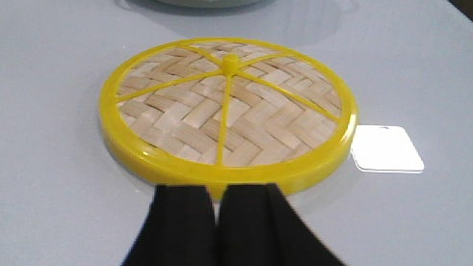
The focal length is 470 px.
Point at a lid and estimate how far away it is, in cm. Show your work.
Position in the image: (216, 113)
Endpoints: (102, 125), (355, 109)
Apparent size = sqrt((355 - 102)^2 + (125 - 109)^2) = 254 px
True size ≈ 20.7 cm
Distance = focal length * true size / apparent size = 470 * 20.7 / 254 = 38.3 cm
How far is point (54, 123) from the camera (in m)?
0.394
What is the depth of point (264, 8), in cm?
62.6
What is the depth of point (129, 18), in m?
0.575
